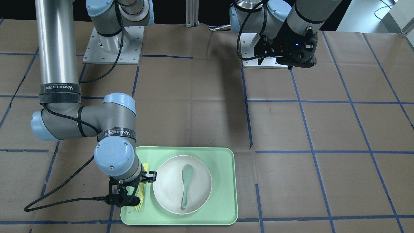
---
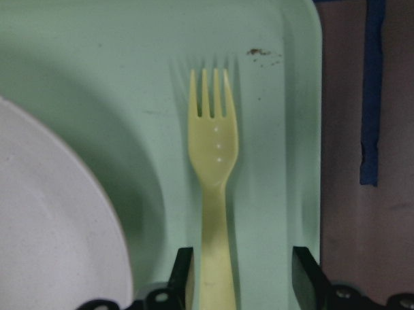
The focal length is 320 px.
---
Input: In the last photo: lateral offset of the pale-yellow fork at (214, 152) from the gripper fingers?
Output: 0.014m to the left
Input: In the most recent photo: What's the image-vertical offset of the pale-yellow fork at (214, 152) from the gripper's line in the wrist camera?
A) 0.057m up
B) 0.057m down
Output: A
